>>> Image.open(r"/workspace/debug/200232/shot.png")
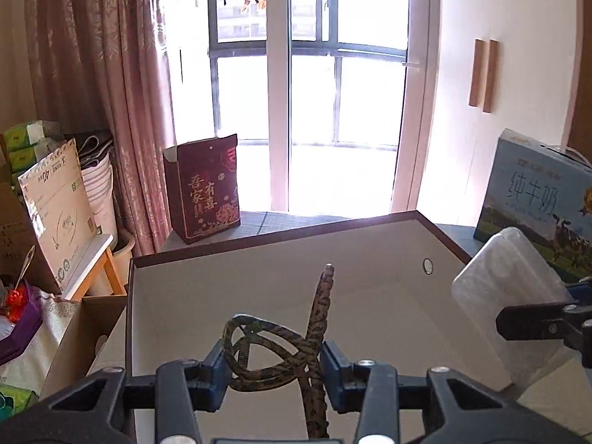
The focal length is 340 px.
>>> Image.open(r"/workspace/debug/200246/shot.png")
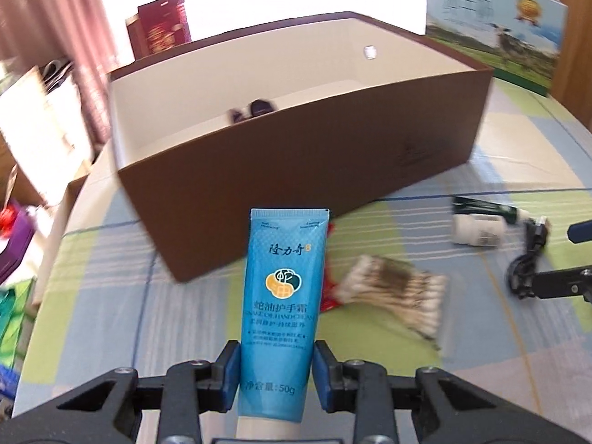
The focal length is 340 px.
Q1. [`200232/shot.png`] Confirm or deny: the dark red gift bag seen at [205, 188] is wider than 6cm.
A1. Yes.

